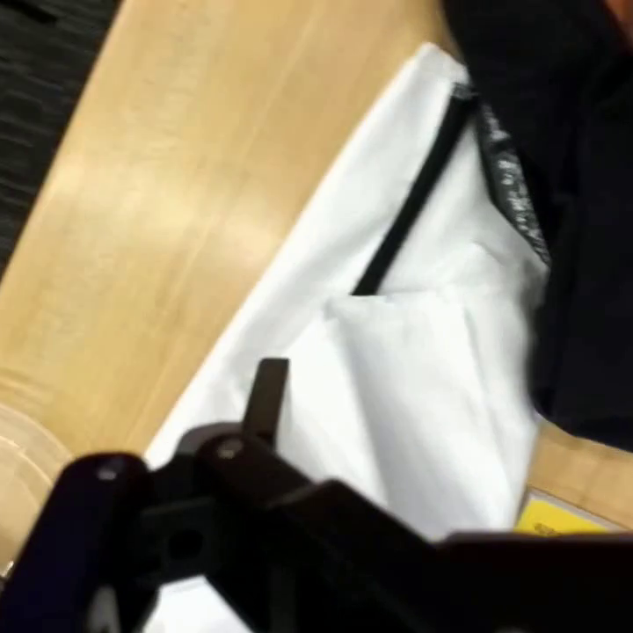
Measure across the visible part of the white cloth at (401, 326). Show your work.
Physical size ≈ 17.2 cm
Edges: (281, 248), (532, 412)
Apparent size = √((532 - 281)² + (412 - 248)²) = 300 px
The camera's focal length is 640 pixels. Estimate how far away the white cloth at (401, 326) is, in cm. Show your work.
Distance from the camera = focal length · physical size / apparent size = 640 · 17.2 / 300 = 36.7 cm
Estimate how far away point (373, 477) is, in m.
0.324
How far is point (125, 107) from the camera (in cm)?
34.2
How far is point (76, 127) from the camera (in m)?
0.344
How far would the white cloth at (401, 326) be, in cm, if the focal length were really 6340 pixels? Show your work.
Distance from the camera = focal length · physical size / apparent size = 6340 · 17.2 / 300 = 363.5 cm
